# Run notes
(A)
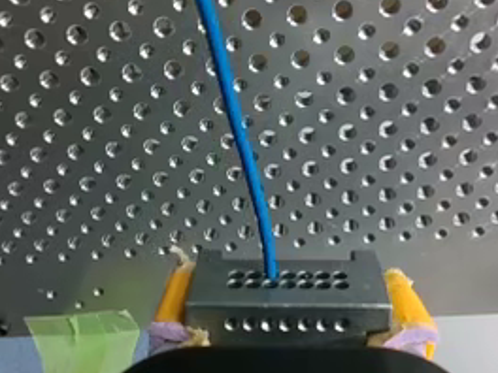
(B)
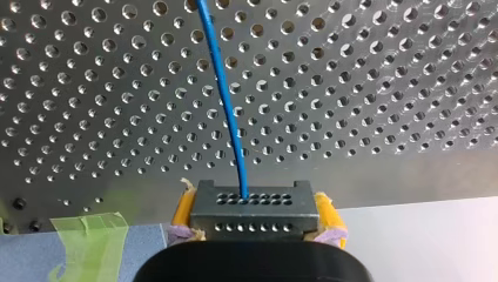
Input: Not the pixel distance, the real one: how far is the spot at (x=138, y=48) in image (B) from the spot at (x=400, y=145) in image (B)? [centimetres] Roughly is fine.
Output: 22 centimeters.
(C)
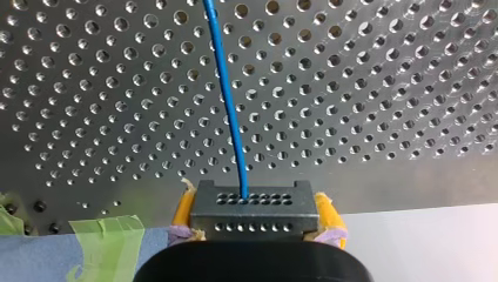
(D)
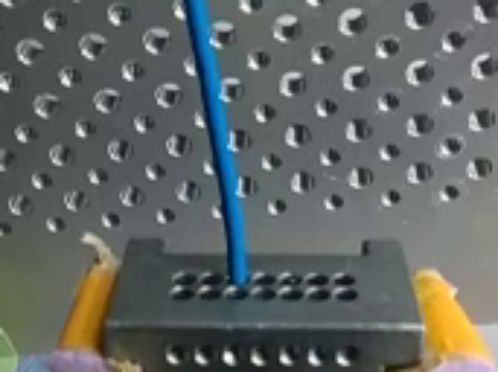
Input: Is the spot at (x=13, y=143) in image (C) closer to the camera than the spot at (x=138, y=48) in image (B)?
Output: Nope.
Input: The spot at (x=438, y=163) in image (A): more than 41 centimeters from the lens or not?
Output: Nope.
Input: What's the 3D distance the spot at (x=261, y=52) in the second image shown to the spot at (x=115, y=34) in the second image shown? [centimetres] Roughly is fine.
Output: 10 centimeters.
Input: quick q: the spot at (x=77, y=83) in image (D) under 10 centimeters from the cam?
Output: Nope.
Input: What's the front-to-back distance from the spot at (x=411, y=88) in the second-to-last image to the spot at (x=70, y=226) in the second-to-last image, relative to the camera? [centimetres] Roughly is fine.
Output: 9 centimeters.
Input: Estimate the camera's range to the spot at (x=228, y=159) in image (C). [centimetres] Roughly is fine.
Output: 30 centimeters.
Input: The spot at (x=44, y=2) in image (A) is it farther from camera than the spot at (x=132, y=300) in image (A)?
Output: Nope.
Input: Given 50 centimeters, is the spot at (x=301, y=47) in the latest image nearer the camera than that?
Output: Yep.
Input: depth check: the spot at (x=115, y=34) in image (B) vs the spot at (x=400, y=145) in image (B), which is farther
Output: The spot at (x=400, y=145) in image (B).
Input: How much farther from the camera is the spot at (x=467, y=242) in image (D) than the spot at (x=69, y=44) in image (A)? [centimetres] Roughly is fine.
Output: 5 centimeters.
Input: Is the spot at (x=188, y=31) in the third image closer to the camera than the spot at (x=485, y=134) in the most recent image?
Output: Yep.
